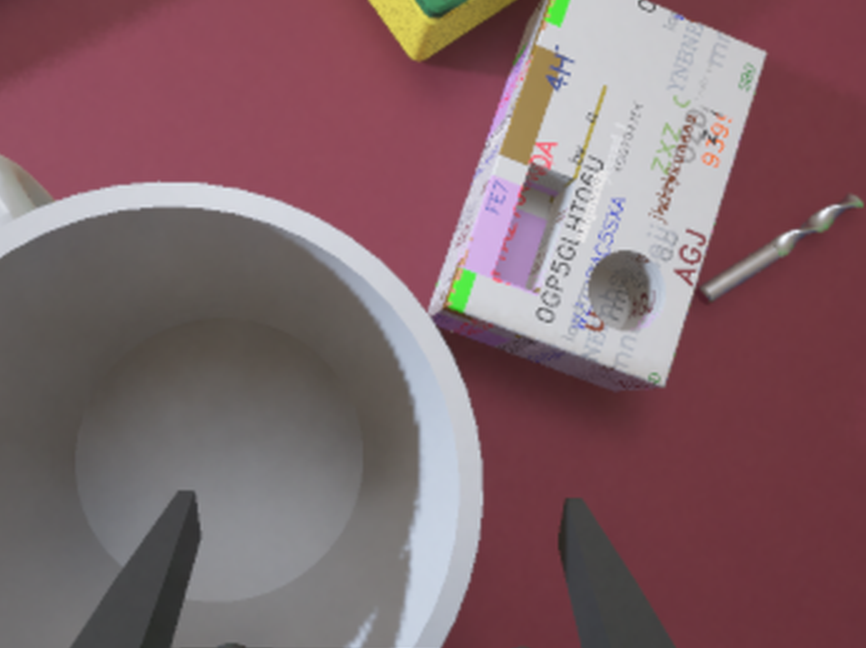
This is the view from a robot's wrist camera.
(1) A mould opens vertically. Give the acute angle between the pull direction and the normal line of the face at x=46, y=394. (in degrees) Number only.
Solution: 85
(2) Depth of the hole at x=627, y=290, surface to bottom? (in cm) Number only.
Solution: 2.4
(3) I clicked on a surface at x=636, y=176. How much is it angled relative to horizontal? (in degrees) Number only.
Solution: 0
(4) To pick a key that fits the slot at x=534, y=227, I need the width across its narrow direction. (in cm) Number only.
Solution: 1.4
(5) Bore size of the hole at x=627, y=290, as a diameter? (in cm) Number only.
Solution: 2.3
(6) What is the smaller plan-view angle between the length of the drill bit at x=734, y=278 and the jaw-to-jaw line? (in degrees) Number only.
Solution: 32
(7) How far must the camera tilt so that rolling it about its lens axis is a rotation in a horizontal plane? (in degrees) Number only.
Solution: 13
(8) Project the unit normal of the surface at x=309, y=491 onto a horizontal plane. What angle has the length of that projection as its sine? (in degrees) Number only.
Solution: 0
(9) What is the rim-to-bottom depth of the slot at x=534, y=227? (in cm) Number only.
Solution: 1.8
